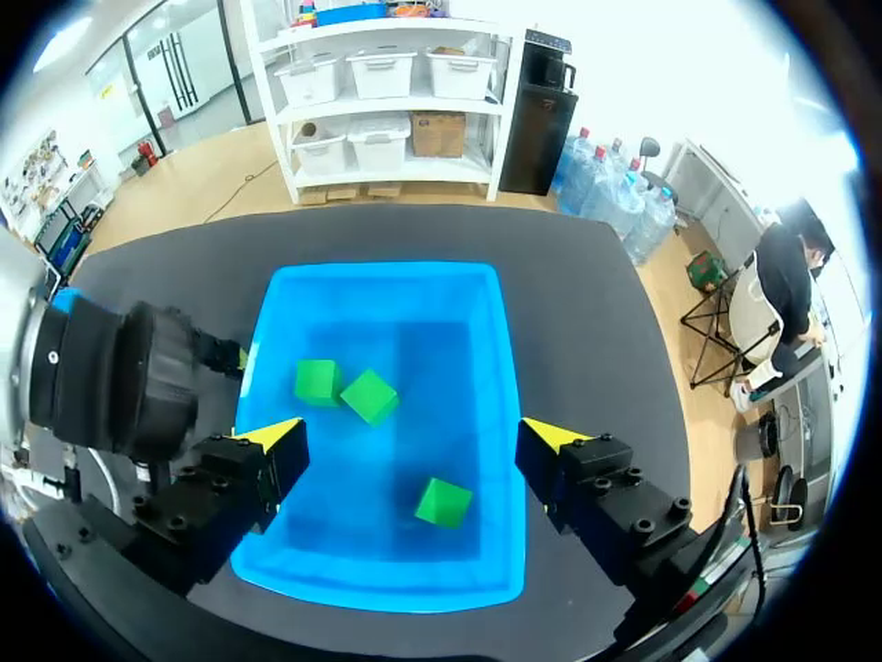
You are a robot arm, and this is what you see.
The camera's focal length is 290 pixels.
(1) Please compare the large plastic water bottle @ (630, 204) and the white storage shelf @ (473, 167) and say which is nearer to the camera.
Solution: Should be the large plastic water bottle.
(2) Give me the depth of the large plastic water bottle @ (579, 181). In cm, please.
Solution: Depth: 121.3 cm.
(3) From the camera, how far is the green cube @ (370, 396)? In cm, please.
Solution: Maybe 19.6 cm.
